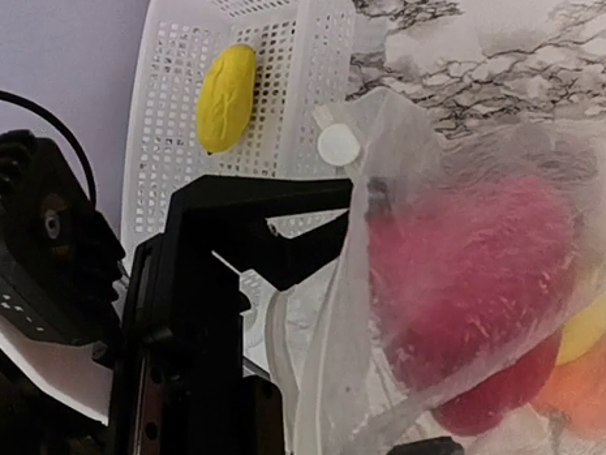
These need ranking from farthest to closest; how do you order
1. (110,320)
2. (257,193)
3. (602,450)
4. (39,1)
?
(39,1)
(602,450)
(257,193)
(110,320)

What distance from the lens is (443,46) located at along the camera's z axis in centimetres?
33.3

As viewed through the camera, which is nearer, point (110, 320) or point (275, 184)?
point (110, 320)

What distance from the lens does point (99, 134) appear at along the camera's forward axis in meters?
0.736

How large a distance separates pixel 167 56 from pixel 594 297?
1.571ft

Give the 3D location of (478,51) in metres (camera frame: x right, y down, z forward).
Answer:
(0.136, -0.136, 0.312)

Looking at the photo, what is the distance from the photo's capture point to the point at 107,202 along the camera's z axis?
2.541ft

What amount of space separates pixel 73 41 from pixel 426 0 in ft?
1.988

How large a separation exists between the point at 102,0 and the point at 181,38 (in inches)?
13.33

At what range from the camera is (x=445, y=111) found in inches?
13.21

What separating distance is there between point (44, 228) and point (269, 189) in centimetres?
8.8

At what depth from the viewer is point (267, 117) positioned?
46.8 centimetres

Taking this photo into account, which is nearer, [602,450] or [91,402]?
[91,402]

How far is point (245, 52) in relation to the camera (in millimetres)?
447

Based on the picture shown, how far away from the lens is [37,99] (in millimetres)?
642

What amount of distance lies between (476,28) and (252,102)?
0.806 feet

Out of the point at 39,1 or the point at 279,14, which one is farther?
the point at 39,1

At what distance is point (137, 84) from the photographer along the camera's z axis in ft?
1.544

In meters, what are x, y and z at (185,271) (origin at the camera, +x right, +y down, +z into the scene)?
(-0.043, 0.016, 0.159)

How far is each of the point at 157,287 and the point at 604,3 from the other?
329mm

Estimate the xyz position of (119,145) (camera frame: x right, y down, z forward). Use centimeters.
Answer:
(-33.5, -15.1, 76.8)

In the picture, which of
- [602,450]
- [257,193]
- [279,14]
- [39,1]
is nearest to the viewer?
[257,193]

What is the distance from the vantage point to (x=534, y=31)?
279 millimetres
